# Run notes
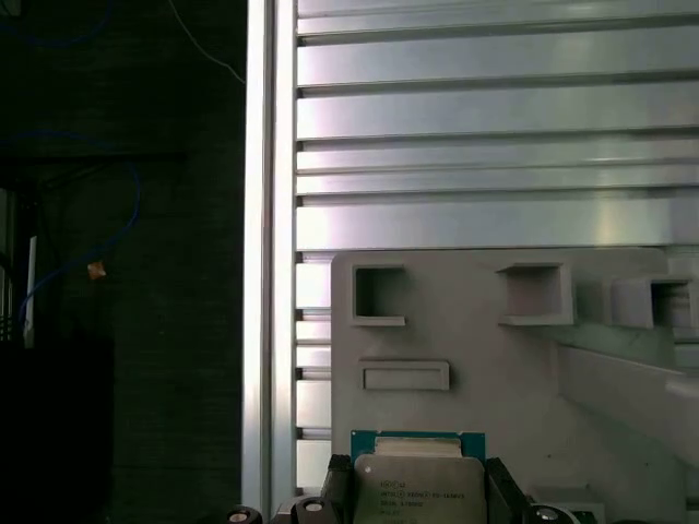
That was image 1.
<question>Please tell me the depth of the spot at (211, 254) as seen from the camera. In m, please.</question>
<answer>1.156 m</answer>
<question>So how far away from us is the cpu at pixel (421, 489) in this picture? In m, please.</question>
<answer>0.124 m</answer>
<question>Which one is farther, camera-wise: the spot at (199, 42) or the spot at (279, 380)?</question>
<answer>the spot at (199, 42)</answer>
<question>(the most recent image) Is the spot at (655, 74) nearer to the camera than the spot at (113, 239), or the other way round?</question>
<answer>the spot at (655, 74)</answer>
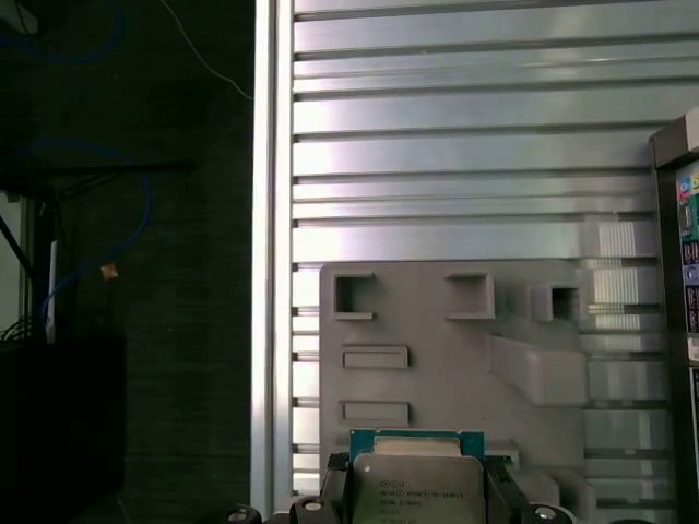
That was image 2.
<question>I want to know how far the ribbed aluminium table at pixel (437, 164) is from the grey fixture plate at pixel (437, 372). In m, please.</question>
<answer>0.182 m</answer>
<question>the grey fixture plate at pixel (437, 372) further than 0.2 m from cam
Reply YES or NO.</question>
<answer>YES</answer>
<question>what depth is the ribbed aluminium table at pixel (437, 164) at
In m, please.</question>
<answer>0.385 m</answer>
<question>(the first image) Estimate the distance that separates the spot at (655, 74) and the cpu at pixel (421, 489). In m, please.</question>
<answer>0.318 m</answer>
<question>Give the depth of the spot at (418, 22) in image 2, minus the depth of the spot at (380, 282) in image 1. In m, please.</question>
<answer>0.107 m</answer>
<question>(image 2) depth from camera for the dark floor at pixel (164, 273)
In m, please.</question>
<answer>1.261 m</answer>
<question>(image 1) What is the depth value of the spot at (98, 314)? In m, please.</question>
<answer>1.162 m</answer>
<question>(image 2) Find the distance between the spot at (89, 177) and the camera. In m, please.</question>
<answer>1.279 m</answer>
